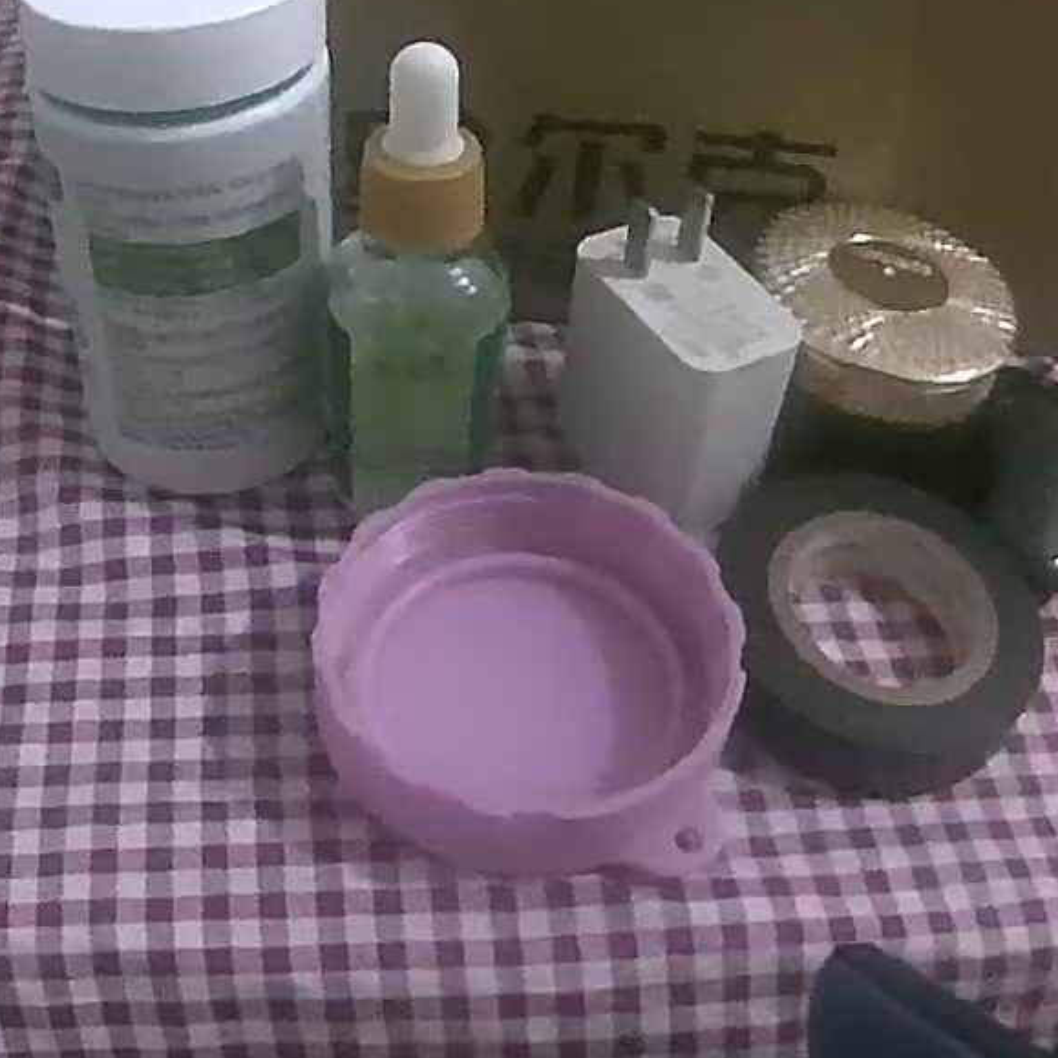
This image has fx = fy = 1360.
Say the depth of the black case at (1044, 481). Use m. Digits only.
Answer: 0.270
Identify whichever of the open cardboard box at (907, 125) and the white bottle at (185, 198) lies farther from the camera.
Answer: open cardboard box
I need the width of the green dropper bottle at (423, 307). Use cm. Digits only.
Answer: 3.1
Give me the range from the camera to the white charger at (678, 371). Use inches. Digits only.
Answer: 9.7
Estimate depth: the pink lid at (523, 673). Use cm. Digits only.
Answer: 25.2
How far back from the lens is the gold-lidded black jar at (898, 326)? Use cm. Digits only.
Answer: 25.8
